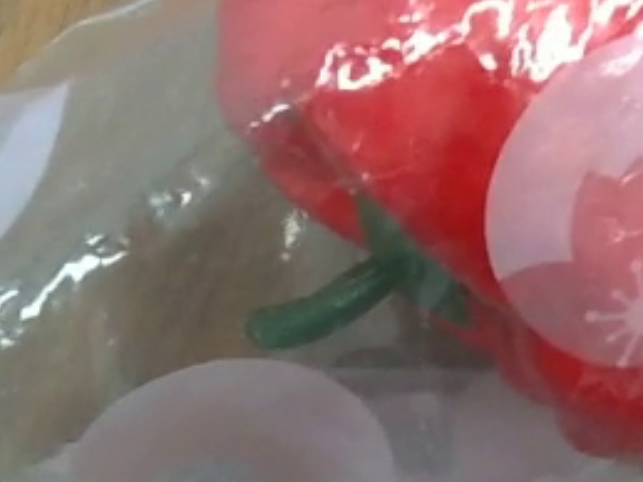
What distance separates the point at column 433, row 3 from the camera?
[A] 0.05 m
[B] 0.17 m
[C] 0.09 m
C
What distance separates the point at column 505, row 217 from the camera?
[A] 0.16 m
[B] 0.09 m
[C] 0.05 m
B
What distance separates the point at column 467, row 125 from the camera?
[A] 0.05 m
[B] 0.09 m
B
What distance separates the point at column 127, row 182 from the camera?
[A] 0.33 m
[B] 0.14 m
[C] 0.22 m
B
What distance separates the point at column 517, row 249 from the camera?
[A] 0.04 m
[B] 0.13 m
[C] 0.09 m
[D] 0.06 m
C
What distance separates the point at column 395, row 150 from the camera?
[A] 0.04 m
[B] 0.09 m
B
Is the point at column 55, row 105 out past 0.12 m from the camera?
[A] No
[B] Yes
B
